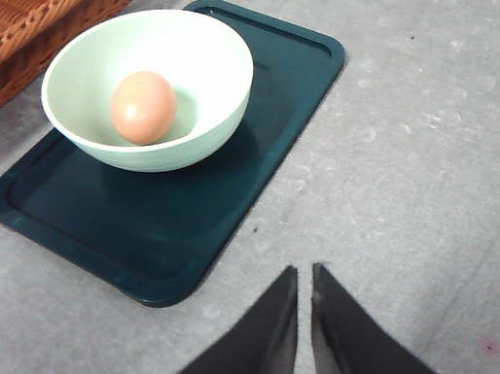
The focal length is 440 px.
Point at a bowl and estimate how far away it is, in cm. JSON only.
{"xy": [193, 49], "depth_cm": 33.9}
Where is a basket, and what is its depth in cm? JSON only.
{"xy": [30, 21], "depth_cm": 31.9}
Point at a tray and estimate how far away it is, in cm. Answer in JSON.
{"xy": [150, 232], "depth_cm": 29.0}
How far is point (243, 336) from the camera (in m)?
0.084
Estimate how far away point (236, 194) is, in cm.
30.7
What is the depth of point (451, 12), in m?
0.434
